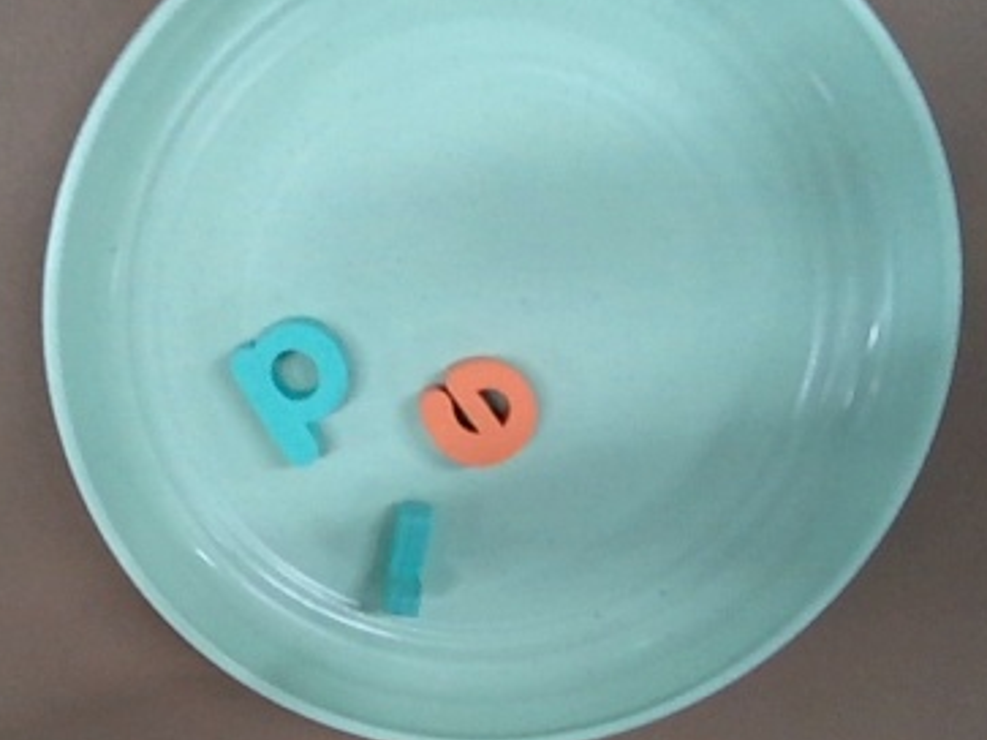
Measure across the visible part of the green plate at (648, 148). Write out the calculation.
Actual span ≈ 19.6 cm
Opposite edges: (87, 504), (918, 88)
Span in the image = sqrt((918 - 87)^2 + (504 - 88)^2) = 929 px
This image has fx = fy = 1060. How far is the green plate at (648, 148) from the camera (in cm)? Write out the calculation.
Distance = focal length * actual span / span in the image = 1060 * 19.6 / 929 = 22.4 cm
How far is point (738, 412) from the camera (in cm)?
25.4
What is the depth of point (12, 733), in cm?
27.4
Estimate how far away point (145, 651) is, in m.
0.269
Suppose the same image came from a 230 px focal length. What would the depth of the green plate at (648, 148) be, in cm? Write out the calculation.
Distance = focal length * actual span / span in the image = 230 * 19.6 / 929 = 4.9 cm
